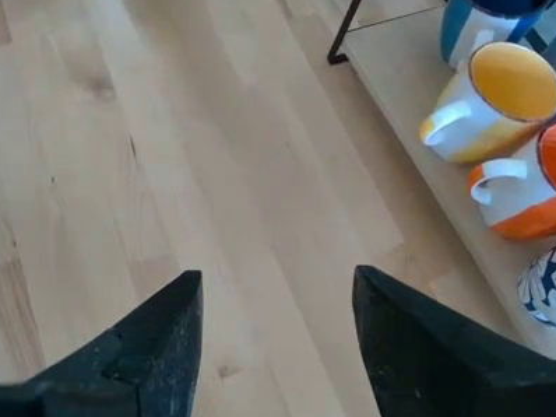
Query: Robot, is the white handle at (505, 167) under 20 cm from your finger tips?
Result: No.
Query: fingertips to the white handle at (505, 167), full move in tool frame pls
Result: Right by 21.5 cm, down by 4.0 cm, forward by 27.3 cm.
